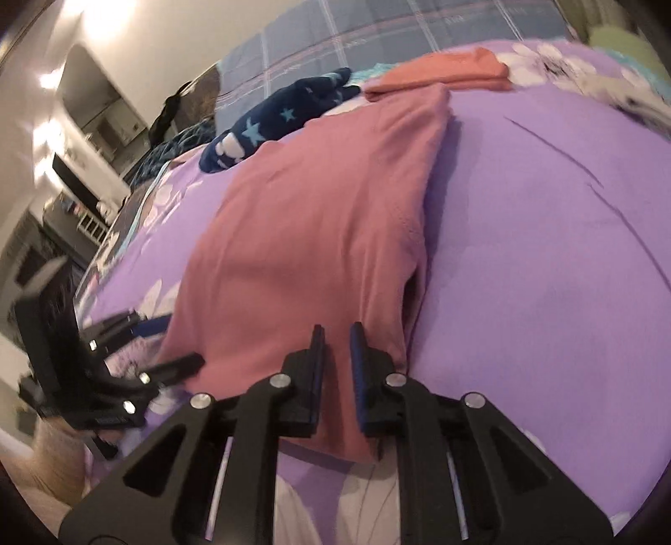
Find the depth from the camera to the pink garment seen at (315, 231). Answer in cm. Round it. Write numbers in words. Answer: fourteen centimetres
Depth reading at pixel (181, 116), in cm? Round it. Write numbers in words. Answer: one hundred nine centimetres
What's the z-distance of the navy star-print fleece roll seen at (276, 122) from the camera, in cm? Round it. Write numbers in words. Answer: thirty-eight centimetres
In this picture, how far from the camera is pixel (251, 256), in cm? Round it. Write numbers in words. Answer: sixteen centimetres
